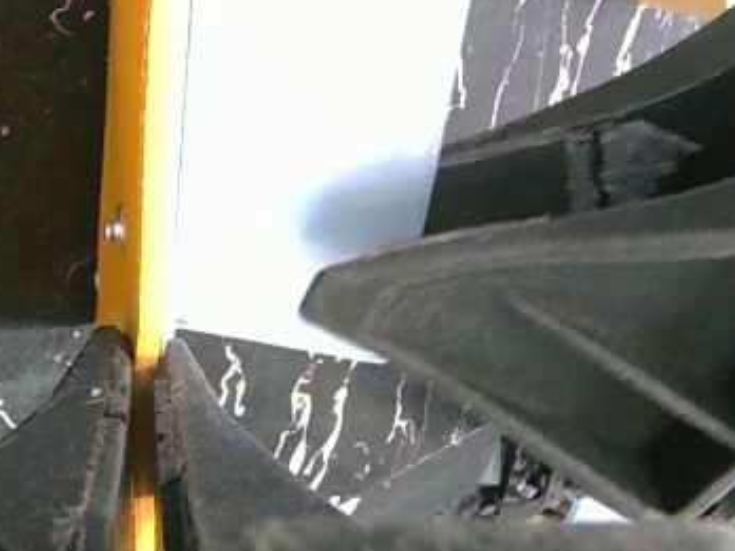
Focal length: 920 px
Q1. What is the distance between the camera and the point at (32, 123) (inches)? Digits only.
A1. 7.0

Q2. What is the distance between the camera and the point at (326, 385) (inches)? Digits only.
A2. 12.5

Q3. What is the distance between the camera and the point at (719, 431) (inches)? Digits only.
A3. 7.2

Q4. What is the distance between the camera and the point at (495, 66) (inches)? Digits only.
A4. 12.7

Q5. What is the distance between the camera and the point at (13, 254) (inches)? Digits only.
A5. 7.4

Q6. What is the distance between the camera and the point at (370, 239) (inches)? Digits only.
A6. 7.5

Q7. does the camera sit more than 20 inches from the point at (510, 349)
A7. no

